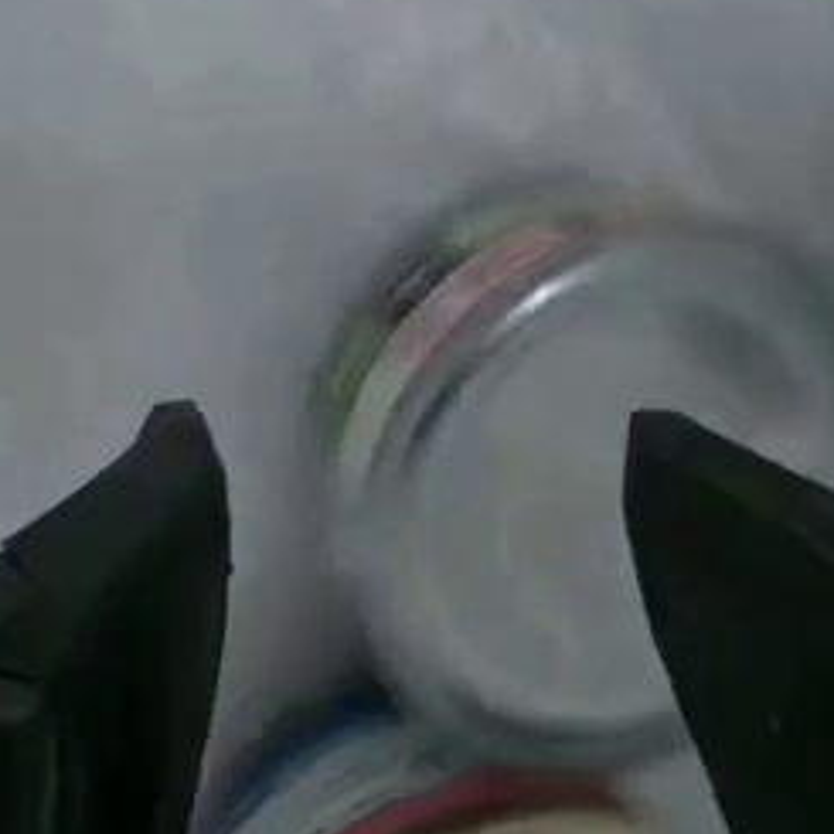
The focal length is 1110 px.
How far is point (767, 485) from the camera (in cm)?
8.7
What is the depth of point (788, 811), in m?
0.079
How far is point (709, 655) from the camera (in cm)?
9.1
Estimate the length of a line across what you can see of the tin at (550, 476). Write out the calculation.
Real span ≈ 9.4 cm
Opposite edges: (399, 699), (720, 226)
Apparent span = √((720 − 399)² + (699 − 226)²) = 572 px
